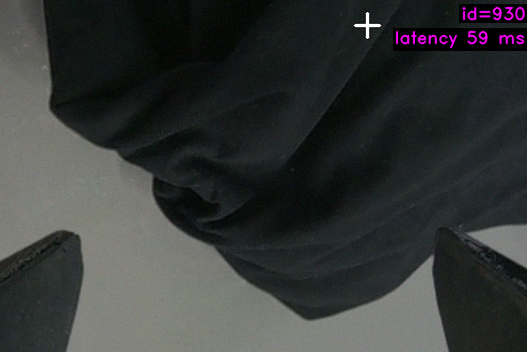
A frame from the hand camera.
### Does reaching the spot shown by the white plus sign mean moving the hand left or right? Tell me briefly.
Right, I think.

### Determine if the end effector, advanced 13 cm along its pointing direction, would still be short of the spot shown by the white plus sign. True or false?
False

